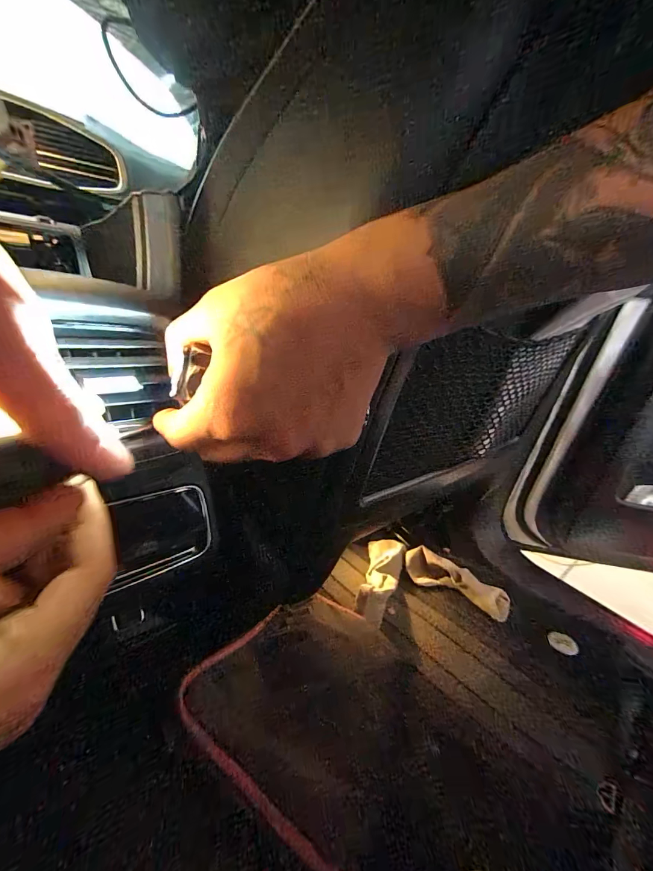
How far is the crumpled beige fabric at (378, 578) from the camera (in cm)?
65.4
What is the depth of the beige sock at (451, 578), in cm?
67.7
